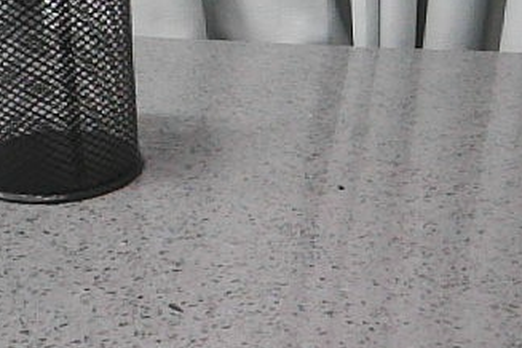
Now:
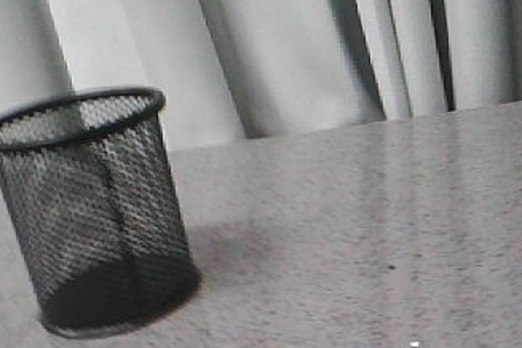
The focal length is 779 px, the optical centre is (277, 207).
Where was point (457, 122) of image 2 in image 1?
[424, 60]
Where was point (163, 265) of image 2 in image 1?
[108, 144]
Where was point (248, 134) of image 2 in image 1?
[209, 34]
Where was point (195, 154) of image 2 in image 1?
[153, 43]
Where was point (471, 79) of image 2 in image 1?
[446, 21]
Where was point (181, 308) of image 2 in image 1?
[119, 190]
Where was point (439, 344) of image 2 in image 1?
[378, 267]
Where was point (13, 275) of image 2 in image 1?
out of view
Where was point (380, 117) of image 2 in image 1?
[348, 41]
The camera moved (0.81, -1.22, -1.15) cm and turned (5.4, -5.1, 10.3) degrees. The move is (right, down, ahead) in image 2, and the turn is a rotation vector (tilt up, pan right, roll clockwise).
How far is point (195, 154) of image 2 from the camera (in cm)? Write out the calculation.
Same point in image 1: (153, 43)
Lens distortion: small
Corrected for the turn = (153, 43) rotated by (-5.4, 5.1, -10.3) degrees = (204, 137)
Parallax in y = 137 − 154 = -17 px
Pixels from centre = 137 − 207 = -70 px
Depth = (focal length × move down − pixels from centre × move ahead) ÷ parallax = (779 × (-1.22) − (-70) × (-1.15)) ÷ (-17) = (-950.38 − 80.5) ÷ (-17) = -1030.88 ÷ (-17) = 60.6 cm
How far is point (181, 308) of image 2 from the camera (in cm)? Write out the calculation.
Same point in image 1: (119, 190)
Lens distortion: small
Corrected for the turn = (119, 190) rotated by (-5.4, 5.1, -10.3) degrees = (195, 285)
Parallax in y = 285 − 308 = -23 px
Pixels from centre = 285 − 207 = 78 px
Depth = (focal length × move down − pixels from centre × move ahead) ÷ parallax = (779 × (-1.22) − 78 × (-1.15)) ÷ (-23) = (-950.38 − (-89.7)) ÷ (-23) = -860.68 ÷ (-23) = 37.4 cm
